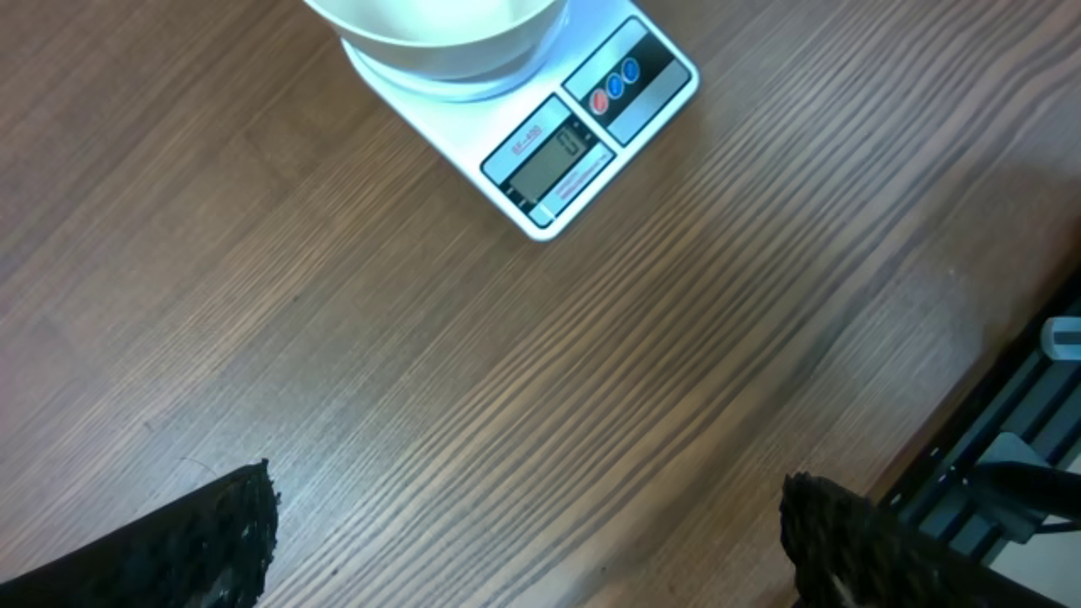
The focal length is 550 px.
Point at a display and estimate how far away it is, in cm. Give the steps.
Pixel: (561, 152)
Edge pixels: (521, 192), (578, 135)
Size in the image = sqrt((578 - 521)^2 + (192 - 135)^2) = 81 px
True size ≈ 5.0 cm
Distance = focal length * true size / size in the image = 550 * 5.0 / 81 = 34.0 cm
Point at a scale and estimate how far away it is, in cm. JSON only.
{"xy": [543, 125], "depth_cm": 33.1}
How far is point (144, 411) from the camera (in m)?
0.328
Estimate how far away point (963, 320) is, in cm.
35.1
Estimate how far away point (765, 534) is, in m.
0.333
